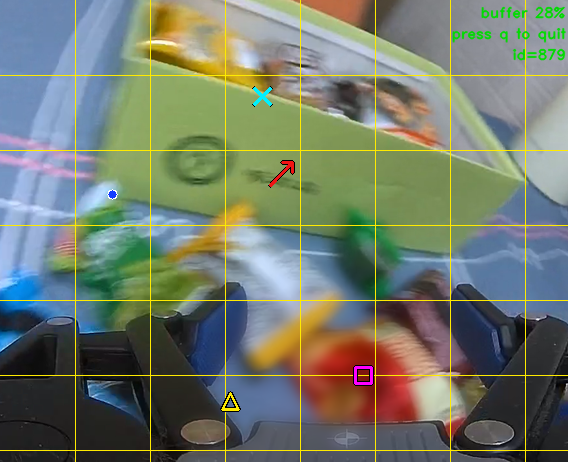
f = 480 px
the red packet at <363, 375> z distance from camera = 22.5cm
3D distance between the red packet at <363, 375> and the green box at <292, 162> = 12.1cm
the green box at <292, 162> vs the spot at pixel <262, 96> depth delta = 3.8cm
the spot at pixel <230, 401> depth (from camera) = 21.8cm
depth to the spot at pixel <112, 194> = 23.4cm
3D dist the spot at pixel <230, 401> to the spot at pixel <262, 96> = 14.7cm
